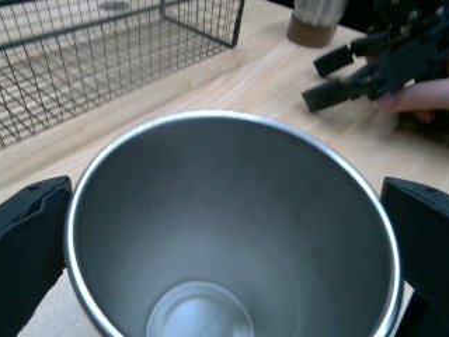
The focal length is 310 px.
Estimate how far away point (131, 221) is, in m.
0.101
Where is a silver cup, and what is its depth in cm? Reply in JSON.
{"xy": [229, 235], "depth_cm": 14.3}
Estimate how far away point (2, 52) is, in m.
0.360
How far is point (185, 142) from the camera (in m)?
0.114
